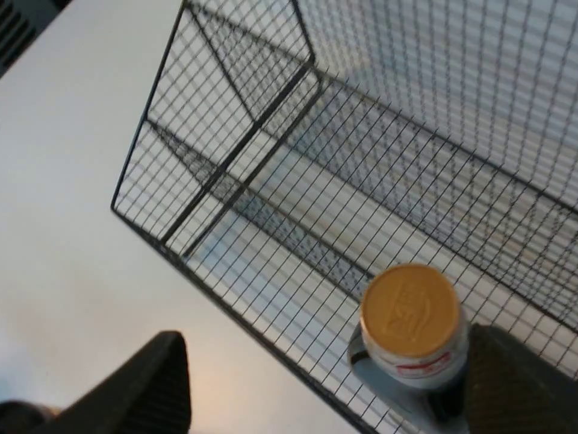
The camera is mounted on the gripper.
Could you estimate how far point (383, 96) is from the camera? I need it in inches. Somewhere near 22.4 inches.
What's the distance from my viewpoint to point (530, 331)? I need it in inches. Its depth is about 17.0 inches.
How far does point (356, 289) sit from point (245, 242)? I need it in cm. Just about 12.7 centimeters.
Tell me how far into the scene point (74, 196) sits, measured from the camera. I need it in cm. About 64.1 centimeters.
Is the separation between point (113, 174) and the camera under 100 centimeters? Yep
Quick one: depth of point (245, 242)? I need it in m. I'd say 0.552 meters.
